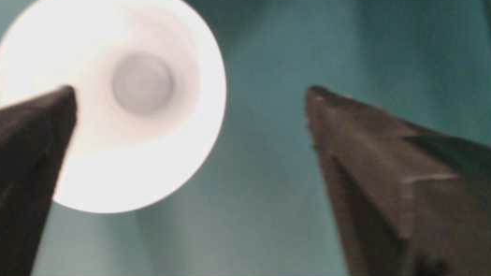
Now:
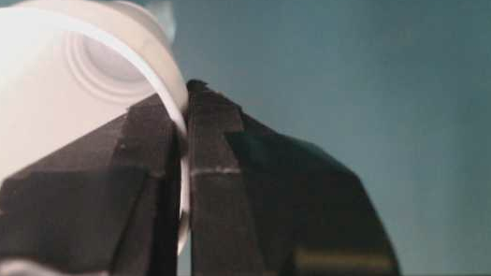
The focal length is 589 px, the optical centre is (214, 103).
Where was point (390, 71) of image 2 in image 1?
[396, 114]
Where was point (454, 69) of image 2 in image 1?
[465, 113]
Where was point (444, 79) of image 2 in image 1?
[454, 124]
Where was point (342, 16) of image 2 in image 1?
[343, 54]
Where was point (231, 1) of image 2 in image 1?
[228, 38]
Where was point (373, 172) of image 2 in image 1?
hidden
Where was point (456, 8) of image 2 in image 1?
[461, 47]
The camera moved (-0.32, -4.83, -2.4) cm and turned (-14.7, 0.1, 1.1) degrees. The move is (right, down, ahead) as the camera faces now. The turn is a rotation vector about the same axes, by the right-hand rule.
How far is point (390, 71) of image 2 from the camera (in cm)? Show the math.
In image 1: (396, 114)
Lens distortion: small
Corrected for the turn = (396, 114) rotated by (14.7, -0.1, -1.1) degrees = (399, -43)
Disparity in y = -43 - 71 = -114 px
Pixels from centre = -43 - 103 = -146 px
Depth = (focal length * move down - pixels from centre * move ahead) / disparity = (589 * (-4.83) - (-146) * (-2.4)) / (-114) = (-2844.87 - 350.4) / (-114) = -3195.27 / (-114) = 28.0 cm
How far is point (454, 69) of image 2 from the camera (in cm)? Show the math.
In image 1: (465, 113)
Lens distortion: small
Corrected for the turn = (465, 113) rotated by (14.7, -0.1, -1.1) degrees = (470, -46)
Disparity in y = -46 - 69 = -115 px
Pixels from centre = -46 - 103 = -149 px
Depth = (focal length * move down - pixels from centre * move ahead) / disparity = (589 * (-4.83) - (-149) * (-2.4)) / (-115) = (-2844.87 - 357.6) / (-115) = -3202.47 / (-115) = 27.8 cm
